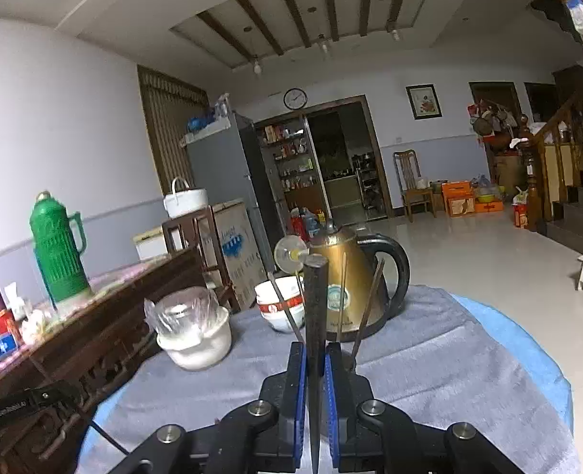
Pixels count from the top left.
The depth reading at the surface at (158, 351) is 0.8m.
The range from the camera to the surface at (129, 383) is 0.6m.
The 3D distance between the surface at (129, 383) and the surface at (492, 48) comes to 6.0m.
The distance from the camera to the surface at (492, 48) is 3.4m.
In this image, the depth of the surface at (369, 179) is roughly 4.8m.
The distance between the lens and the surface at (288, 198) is 4.6m.
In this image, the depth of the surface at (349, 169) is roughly 4.9m.
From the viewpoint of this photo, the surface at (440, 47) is 3.7m away.
